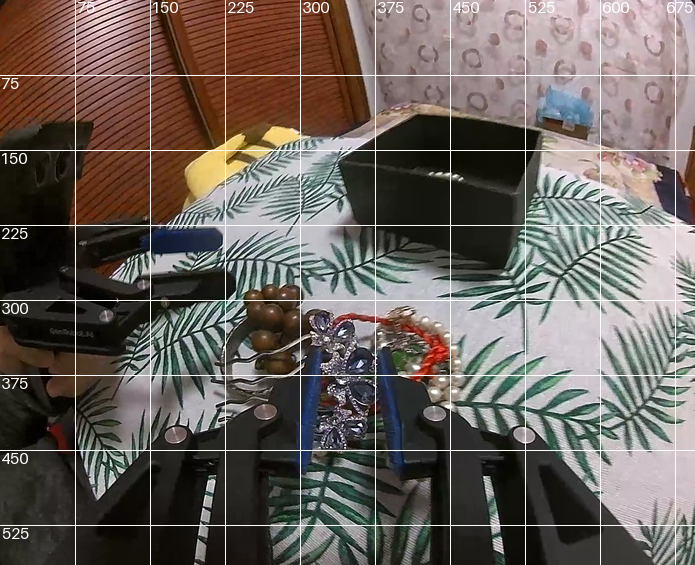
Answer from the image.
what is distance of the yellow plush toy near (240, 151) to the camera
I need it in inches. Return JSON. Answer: {"estimate_in": 26.6}
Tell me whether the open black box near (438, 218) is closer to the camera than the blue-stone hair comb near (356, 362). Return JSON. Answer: {"estimate": false}
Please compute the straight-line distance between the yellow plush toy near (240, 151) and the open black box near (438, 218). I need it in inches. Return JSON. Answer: {"estimate_in": 26.2}
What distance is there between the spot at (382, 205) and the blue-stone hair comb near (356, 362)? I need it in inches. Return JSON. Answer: {"estimate_in": 4.8}
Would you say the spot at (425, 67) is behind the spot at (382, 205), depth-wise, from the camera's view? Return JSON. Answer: {"estimate": true}
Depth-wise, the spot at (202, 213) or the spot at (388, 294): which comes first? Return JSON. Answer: {"estimate": "spot at (388, 294)"}
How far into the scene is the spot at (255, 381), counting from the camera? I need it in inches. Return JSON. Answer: {"estimate_in": 6.1}
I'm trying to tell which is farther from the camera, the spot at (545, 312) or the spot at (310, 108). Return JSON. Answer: {"estimate": "spot at (310, 108)"}
